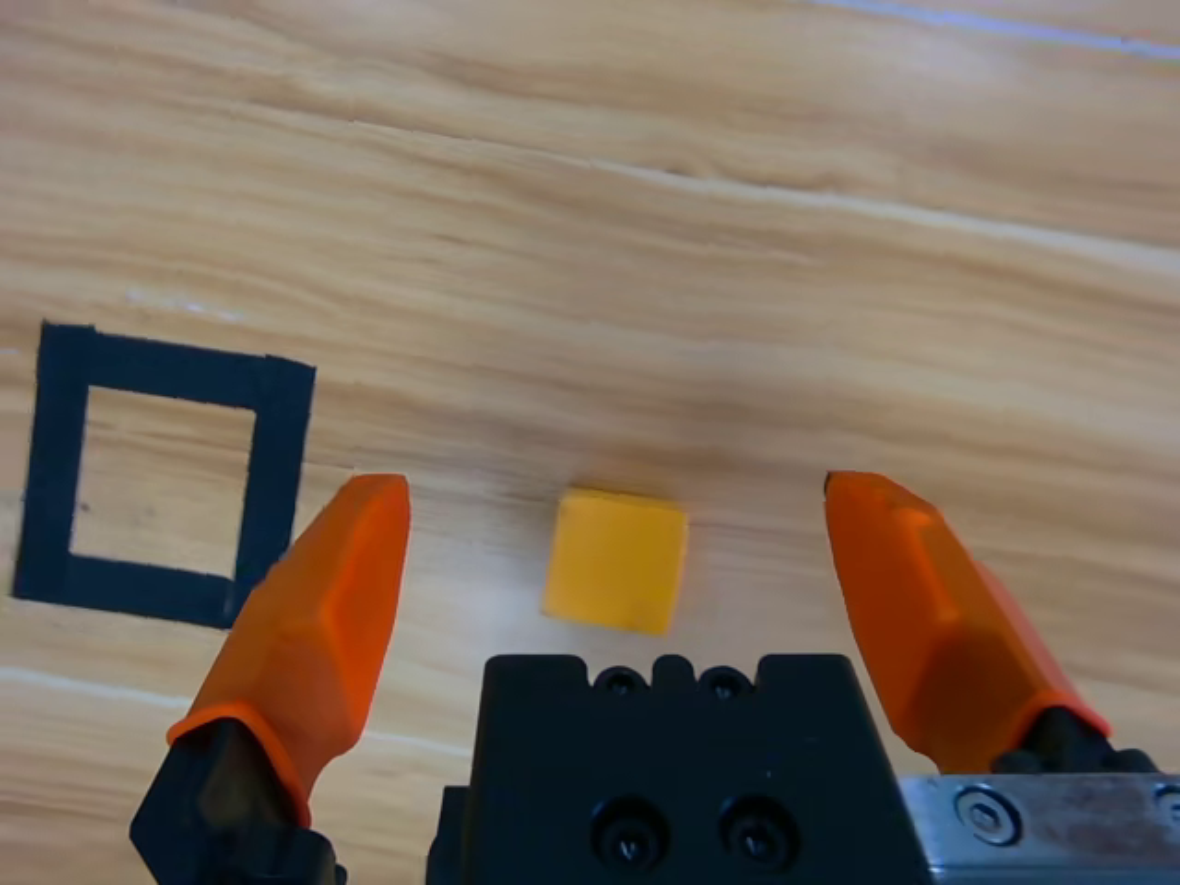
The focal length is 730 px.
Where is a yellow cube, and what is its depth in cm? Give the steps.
Pixel: (620, 559)
Opposite edges: (550, 550), (683, 571)
Span in the image = sqrt((683 - 550)^2 + (571 - 550)^2) = 135 px
Real span ≈ 4.5 cm
Depth = focal length * real span / span in the image = 730 * 4.5 / 135 = 24.3 cm
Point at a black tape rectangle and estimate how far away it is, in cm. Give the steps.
Pixel: (157, 476)
Opposite edges: (138, 614), (180, 345)
Span in the image = sqrt((180 - 138)^2 + (614 - 345)^2) = 272 px
Real span ≈ 10.1 cm
Depth = focal length * real span / span in the image = 730 * 10.1 / 272 = 27.1 cm
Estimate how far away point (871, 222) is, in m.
0.251
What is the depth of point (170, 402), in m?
0.260
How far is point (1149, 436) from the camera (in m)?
0.254
